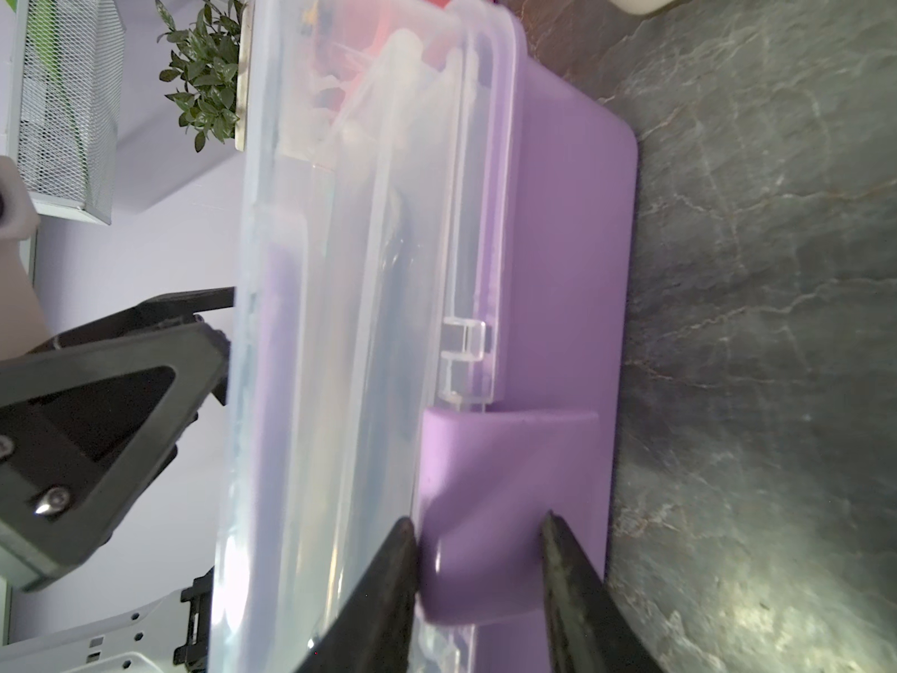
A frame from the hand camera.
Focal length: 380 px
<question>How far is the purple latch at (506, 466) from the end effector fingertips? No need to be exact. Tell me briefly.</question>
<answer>1 inch away.</answer>
